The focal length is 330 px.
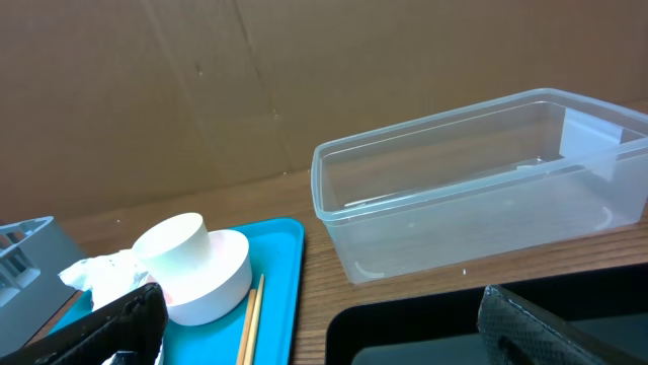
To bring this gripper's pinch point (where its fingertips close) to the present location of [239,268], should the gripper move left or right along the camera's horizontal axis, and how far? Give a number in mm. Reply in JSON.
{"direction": "left", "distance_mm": 86}

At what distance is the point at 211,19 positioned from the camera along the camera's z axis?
534mm

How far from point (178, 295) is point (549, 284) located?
0.33 metres

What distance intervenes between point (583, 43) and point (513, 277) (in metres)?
0.44

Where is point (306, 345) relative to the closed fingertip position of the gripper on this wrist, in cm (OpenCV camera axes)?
(-1.3, 11.4, 20.3)

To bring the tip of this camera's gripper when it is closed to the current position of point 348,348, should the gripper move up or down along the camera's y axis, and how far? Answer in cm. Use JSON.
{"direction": "down", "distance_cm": 10.2}

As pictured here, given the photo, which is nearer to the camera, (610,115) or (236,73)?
(610,115)

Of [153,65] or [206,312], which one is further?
[153,65]

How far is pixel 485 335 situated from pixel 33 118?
0.84 metres

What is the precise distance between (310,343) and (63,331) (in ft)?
0.86

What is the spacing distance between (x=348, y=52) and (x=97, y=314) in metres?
0.54

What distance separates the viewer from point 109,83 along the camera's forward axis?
59.9cm

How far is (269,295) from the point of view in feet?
1.19

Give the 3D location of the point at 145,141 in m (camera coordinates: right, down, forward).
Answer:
(-0.350, -0.079, 0.650)

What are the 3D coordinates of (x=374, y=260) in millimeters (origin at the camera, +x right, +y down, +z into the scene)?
(52, 78, 324)

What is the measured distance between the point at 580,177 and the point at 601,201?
4.3cm

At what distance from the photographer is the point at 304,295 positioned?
0.35 metres

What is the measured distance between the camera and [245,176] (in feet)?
2.19

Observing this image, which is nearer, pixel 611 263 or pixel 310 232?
pixel 611 263

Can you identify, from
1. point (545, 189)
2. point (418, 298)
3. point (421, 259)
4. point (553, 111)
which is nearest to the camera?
point (418, 298)

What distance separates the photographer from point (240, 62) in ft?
1.85

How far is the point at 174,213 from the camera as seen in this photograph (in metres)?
0.63

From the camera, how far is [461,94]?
562mm

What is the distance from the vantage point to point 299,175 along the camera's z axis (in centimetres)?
63.5

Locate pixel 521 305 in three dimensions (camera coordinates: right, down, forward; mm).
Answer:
(48, 29, 77)

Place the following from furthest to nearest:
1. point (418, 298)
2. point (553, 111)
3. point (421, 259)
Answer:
point (553, 111) → point (421, 259) → point (418, 298)

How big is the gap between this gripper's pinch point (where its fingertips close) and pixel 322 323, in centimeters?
24.1
